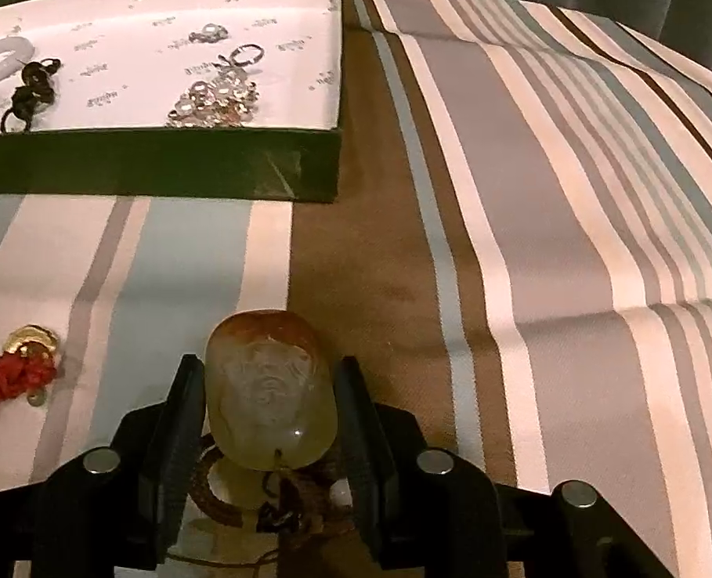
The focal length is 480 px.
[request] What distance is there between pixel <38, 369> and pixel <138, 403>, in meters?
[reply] 0.034 meters
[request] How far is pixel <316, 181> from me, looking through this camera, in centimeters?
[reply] 17.5 centimeters
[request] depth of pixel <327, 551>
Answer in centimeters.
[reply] 11.1 centimeters
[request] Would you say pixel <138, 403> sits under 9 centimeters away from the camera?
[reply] no
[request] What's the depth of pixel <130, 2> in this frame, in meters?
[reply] 0.283 meters
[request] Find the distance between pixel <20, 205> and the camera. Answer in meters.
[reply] 0.171 meters
